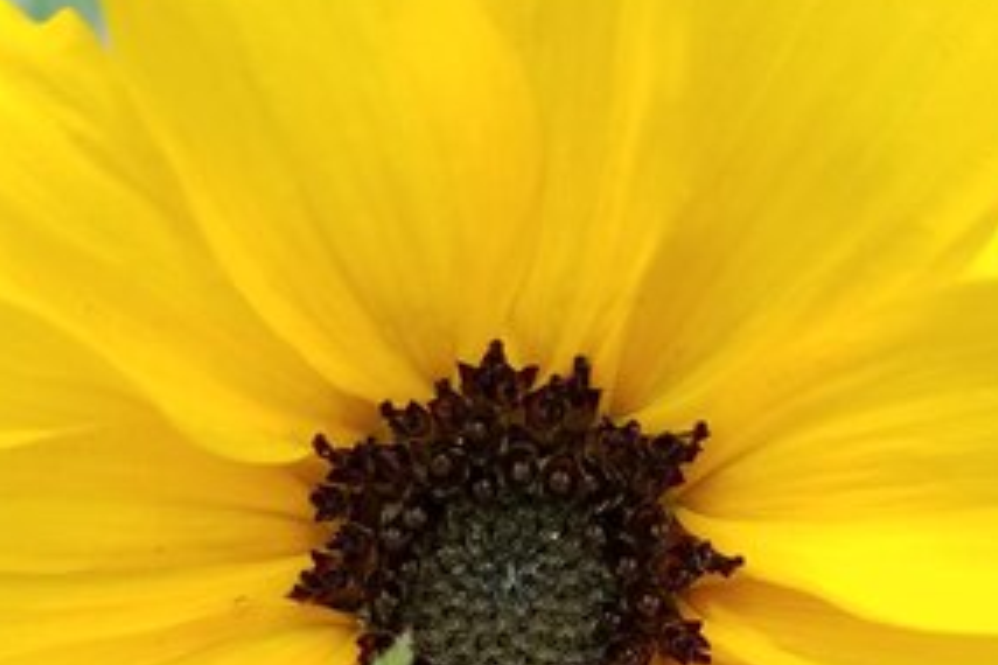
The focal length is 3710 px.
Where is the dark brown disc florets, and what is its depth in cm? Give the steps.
Location: (513, 551)
Edges: (316, 442), (705, 659)
Apparent size = sqrt((705 - 316)^2 + (659 - 442)^2) = 445 px
Actual size ≈ 3.1 cm
Distance = focal length * actual size / apparent size = 3710 * 3.1 / 445 = 25.8 cm
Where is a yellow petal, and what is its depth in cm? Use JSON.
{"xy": [295, 33], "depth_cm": 22.1}
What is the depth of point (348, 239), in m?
0.234
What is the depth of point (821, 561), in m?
0.241
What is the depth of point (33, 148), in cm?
22.8
